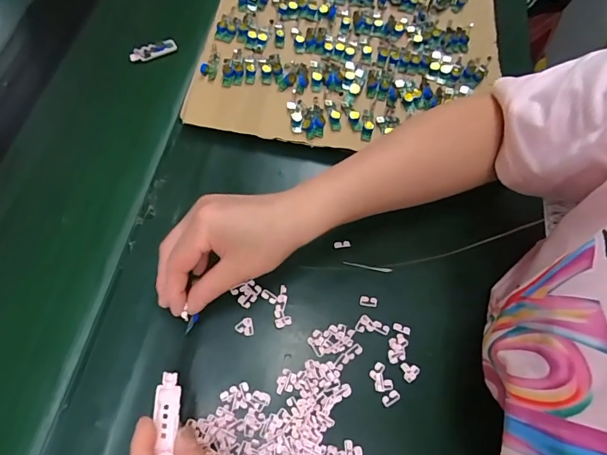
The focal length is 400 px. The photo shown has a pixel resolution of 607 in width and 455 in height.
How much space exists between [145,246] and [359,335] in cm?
21.2

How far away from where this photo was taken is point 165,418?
0.264 metres

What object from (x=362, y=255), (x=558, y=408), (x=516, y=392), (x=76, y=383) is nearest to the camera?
(x=558, y=408)

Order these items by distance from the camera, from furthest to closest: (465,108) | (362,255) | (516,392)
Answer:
1. (362,255)
2. (465,108)
3. (516,392)

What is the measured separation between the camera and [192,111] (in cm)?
43.0

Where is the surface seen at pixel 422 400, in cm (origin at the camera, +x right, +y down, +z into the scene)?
(9.9, 14.5, 33.9)

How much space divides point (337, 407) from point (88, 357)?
0.683ft

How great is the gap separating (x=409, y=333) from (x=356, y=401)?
0.077m

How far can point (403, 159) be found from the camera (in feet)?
1.106

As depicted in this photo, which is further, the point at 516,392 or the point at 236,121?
the point at 236,121

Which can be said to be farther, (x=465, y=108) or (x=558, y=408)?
(x=465, y=108)

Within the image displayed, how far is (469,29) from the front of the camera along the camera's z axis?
20.79 inches

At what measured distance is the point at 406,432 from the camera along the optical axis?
0.329m

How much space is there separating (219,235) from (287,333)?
11.7 cm

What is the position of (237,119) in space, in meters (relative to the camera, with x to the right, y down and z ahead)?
(-0.070, -0.113, 0.428)

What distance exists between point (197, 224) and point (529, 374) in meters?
0.225

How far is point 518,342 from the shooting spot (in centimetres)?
25.0

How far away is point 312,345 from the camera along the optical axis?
1.143ft

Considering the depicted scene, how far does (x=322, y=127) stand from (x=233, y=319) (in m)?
0.219

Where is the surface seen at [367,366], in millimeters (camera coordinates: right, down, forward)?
(54, 120, 347)

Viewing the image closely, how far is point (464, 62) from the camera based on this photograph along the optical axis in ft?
1.642

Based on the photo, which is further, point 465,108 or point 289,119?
point 289,119

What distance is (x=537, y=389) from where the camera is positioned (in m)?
0.222
